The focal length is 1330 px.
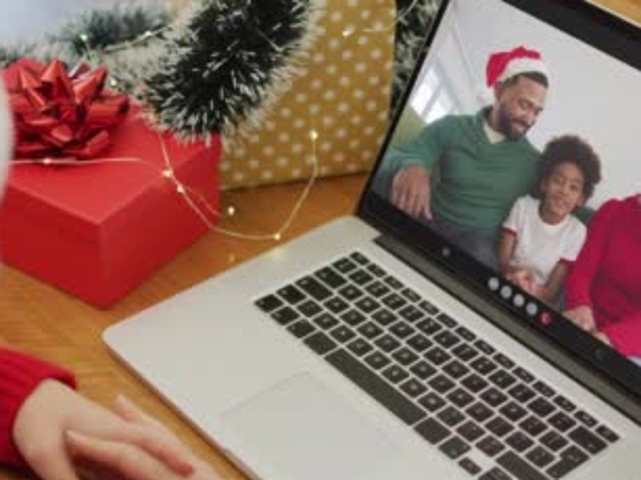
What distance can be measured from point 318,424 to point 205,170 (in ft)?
0.80

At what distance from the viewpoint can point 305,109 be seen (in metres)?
1.08

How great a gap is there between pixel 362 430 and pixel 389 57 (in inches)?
13.4

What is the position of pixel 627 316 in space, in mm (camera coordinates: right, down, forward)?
(207, 51, 900)

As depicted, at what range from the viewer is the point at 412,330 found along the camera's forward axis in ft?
3.13

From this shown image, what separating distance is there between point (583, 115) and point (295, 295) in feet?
0.81

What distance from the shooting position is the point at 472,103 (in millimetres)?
989

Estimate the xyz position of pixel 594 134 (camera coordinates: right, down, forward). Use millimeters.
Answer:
(190, -73, 924)

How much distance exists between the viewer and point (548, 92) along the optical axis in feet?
3.12

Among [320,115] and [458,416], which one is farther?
[320,115]

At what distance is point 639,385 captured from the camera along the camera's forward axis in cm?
89

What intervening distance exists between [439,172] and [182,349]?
0.77 ft

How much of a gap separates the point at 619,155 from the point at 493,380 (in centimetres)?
18

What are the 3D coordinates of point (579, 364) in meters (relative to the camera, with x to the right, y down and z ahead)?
(0.18, 0.09, 0.92)

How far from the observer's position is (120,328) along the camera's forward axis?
96 centimetres

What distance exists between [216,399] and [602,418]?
0.85ft

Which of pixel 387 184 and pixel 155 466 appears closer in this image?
pixel 155 466

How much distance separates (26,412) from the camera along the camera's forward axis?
859 millimetres

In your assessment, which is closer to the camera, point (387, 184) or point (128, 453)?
point (128, 453)

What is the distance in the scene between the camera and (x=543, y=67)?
3.13 feet

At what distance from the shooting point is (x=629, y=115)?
0.91 m
